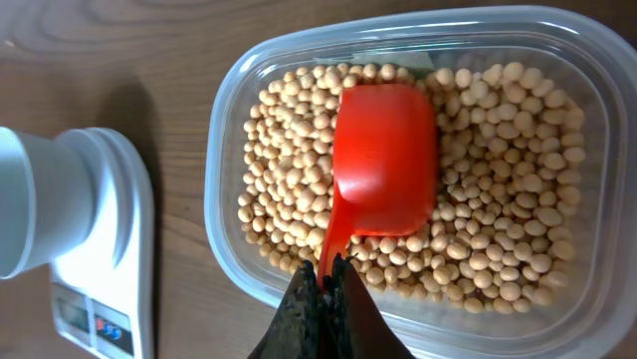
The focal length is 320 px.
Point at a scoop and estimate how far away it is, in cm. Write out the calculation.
Position in the image: (385, 153)
Edge pixels: (334, 180), (434, 193)
Span in pixels = sqrt((434 - 334)^2 + (193 - 180)^2) = 101 px
Physical span: about 3.8 cm
Depth = focal length * physical span / span in pixels = 320 * 3.8 / 101 = 12.0 cm
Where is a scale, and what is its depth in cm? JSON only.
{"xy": [103, 273], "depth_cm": 28.1}
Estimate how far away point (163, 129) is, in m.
0.285
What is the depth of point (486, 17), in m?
0.101
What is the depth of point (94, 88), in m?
0.343
